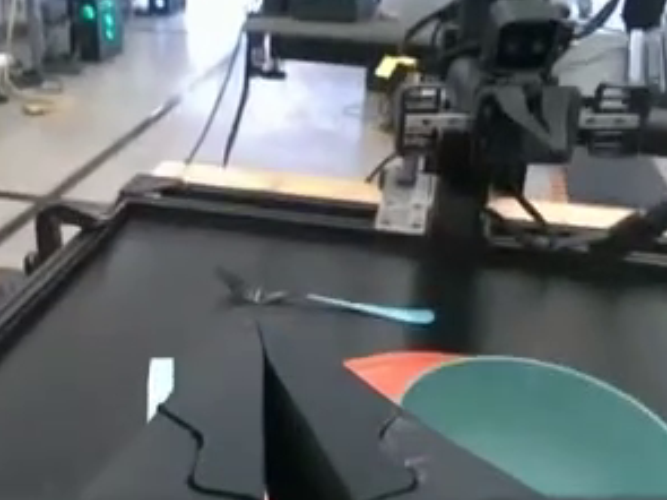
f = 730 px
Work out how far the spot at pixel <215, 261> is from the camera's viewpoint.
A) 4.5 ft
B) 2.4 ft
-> B
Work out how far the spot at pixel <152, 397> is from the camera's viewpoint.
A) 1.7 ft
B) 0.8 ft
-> A
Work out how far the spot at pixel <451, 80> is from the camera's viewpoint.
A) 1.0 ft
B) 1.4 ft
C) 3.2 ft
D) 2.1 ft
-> D
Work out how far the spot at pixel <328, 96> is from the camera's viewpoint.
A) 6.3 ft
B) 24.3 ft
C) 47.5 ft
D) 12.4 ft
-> D
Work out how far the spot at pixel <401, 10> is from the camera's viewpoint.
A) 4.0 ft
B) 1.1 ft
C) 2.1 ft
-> A
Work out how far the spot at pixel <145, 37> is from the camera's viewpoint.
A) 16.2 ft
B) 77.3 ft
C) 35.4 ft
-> A
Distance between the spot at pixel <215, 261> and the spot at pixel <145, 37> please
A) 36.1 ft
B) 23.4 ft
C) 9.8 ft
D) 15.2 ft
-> D
